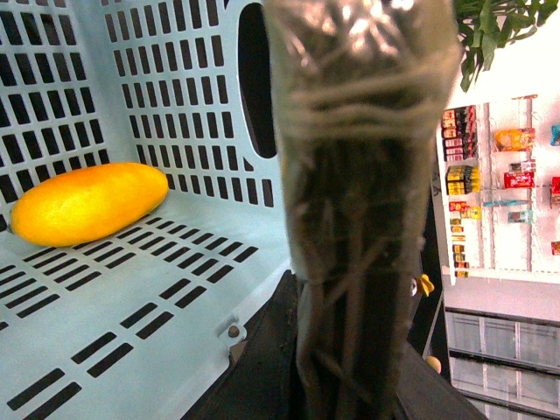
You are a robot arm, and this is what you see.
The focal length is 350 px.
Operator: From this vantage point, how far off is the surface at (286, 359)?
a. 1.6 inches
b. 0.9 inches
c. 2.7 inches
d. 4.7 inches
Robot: c. 2.7 inches
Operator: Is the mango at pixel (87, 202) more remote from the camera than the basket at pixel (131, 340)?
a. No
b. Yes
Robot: b. Yes
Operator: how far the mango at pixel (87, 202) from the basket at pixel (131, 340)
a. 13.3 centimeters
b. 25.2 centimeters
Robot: a. 13.3 centimeters
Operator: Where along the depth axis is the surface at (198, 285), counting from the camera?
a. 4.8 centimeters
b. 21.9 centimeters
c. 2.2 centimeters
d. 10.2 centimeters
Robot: b. 21.9 centimeters
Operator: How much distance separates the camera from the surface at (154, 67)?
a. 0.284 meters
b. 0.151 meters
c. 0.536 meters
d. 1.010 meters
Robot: a. 0.284 meters
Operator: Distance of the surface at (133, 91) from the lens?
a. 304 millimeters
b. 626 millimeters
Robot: a. 304 millimeters
